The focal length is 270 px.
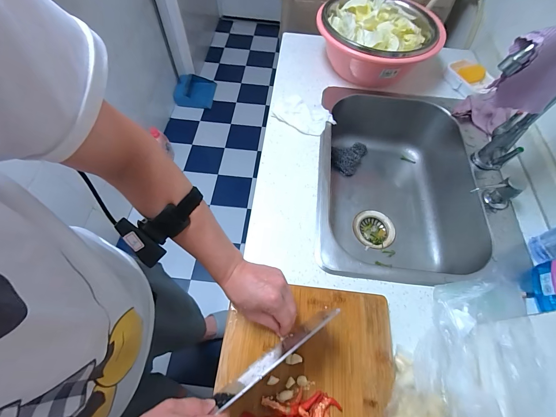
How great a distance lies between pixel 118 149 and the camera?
0.927 ft

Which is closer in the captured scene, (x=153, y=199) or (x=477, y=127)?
(x=153, y=199)

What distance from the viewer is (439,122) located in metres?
0.753

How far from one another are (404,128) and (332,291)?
572 mm

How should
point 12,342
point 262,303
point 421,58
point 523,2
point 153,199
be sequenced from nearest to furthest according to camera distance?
point 12,342, point 153,199, point 262,303, point 421,58, point 523,2

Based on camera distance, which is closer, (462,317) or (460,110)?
(462,317)

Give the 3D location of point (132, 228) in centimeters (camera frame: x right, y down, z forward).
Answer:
(-18.3, 2.4, 34.6)

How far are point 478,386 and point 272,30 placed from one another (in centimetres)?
267.0

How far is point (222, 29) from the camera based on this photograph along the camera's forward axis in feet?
7.988

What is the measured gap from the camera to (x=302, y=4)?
937 mm

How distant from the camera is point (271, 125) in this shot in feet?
2.211

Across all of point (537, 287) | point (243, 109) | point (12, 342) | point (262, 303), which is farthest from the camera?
point (243, 109)

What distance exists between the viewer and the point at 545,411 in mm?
273

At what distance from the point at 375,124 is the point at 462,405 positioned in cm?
69.3

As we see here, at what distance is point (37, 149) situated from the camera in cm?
22.6

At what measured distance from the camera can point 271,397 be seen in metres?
0.388

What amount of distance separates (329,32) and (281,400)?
30.56 inches

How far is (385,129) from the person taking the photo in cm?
81.7

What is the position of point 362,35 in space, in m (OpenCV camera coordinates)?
(0.216, -0.444, 0.694)

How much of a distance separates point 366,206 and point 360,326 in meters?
0.390

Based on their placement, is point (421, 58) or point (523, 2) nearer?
point (421, 58)

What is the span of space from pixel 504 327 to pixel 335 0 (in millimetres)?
838

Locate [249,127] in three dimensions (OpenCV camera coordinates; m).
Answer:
(-0.188, -0.546, 1.826)
